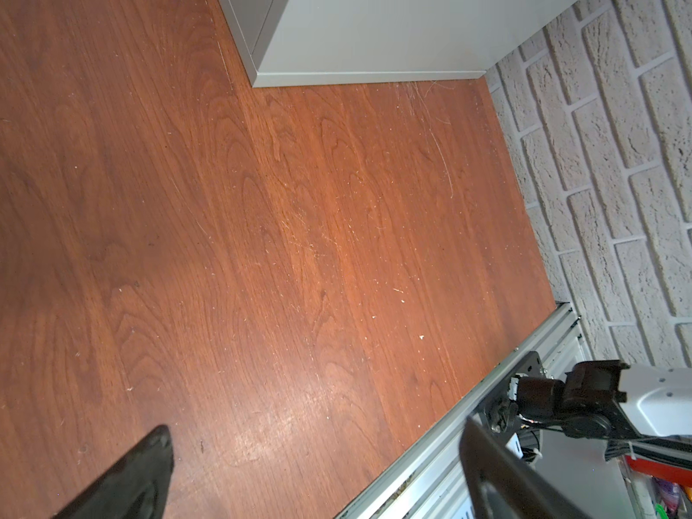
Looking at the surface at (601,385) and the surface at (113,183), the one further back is the surface at (601,385).
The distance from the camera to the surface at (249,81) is 32.9 centimetres.
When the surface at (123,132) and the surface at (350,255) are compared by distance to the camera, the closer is the surface at (123,132).
